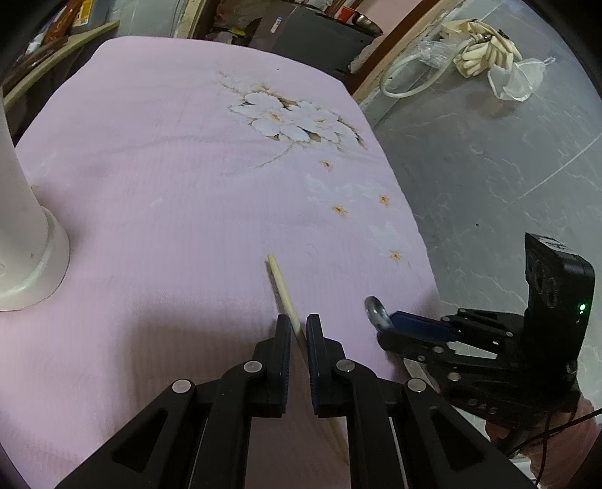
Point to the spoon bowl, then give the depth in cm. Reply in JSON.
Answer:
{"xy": [374, 307], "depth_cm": 16.9}

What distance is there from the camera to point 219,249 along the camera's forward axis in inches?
5.31

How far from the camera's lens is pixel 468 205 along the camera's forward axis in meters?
0.532

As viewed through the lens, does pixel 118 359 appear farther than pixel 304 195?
No

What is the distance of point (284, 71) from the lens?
28.9cm

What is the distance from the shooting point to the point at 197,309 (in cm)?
11.5

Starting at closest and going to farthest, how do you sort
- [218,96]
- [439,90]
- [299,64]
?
[218,96], [299,64], [439,90]

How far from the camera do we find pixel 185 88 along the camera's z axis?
0.593 ft

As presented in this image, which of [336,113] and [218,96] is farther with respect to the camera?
[336,113]

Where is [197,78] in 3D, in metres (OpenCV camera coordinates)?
(-0.121, -0.222, 0.195)

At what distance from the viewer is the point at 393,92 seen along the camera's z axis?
66.0cm

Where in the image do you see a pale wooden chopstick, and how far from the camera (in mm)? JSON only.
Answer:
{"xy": [280, 276], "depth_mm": 141}

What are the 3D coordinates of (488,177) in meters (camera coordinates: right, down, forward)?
(0.546, -0.241, 0.459)

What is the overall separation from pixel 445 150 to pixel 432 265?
0.384 meters

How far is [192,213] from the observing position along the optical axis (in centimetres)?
13.6

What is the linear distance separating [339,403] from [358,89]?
1.026m

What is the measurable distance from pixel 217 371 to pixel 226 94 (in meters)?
0.270

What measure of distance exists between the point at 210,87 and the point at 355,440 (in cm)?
31.6

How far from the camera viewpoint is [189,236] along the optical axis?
0.423ft
